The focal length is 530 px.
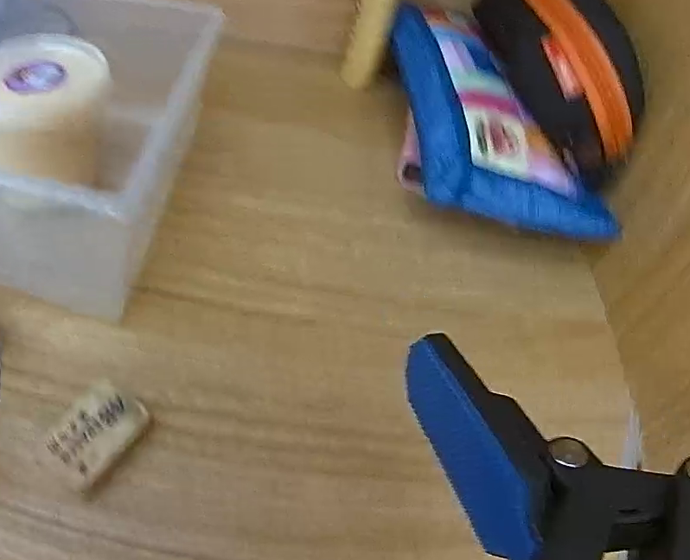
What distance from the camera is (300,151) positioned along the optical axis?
31.3 centimetres

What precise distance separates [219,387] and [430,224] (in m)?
0.156

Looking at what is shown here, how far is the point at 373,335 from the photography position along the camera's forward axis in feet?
0.795

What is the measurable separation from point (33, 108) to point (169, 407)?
13.2 cm

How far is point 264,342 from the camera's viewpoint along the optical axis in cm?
22.4

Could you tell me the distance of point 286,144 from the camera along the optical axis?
31.3 centimetres

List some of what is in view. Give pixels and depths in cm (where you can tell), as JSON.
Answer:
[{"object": "cream lidded jar", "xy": [41, 107], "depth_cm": 17.9}, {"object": "black-orange case", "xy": [568, 64], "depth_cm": 25.1}, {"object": "small tan block", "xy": [99, 431], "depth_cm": 17.1}, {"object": "clear plastic bin", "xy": [71, 219]}, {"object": "small yellow bottle", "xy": [373, 21], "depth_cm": 32.8}, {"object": "blue pouch", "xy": [477, 133], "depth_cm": 26.1}]

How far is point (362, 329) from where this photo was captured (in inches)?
9.55

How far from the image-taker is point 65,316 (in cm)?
20.0

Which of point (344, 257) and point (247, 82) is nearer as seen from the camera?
point (344, 257)

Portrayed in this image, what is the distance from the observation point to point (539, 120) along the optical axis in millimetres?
274

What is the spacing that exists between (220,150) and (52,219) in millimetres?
149

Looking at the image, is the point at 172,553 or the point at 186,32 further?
the point at 186,32

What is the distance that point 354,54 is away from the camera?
35.5cm

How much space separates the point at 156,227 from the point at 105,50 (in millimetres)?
118

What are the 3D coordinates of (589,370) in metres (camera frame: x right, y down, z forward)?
(0.134, 0.051, 0.265)

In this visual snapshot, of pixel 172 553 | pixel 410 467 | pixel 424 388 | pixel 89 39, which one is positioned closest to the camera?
pixel 424 388

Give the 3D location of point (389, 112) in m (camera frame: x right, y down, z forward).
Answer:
(0.035, -0.116, 0.368)
